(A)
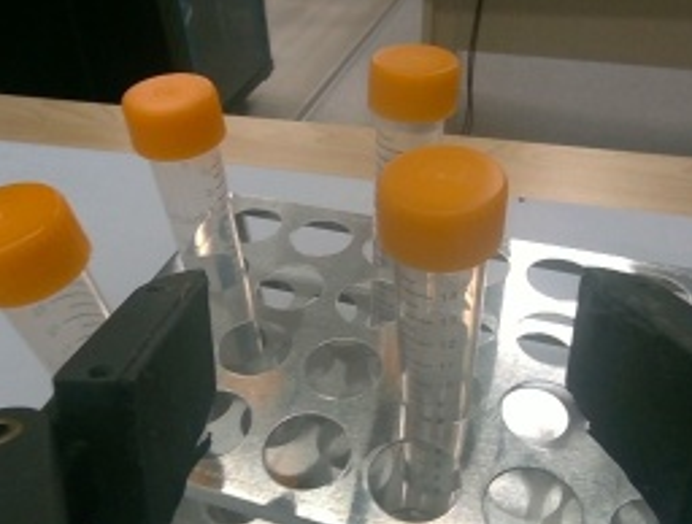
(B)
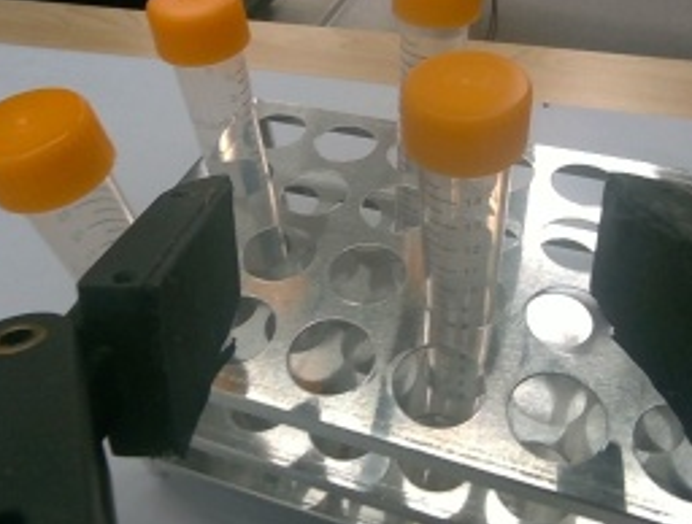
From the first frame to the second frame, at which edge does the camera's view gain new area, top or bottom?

bottom

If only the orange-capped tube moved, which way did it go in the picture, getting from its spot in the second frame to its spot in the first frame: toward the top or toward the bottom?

toward the bottom

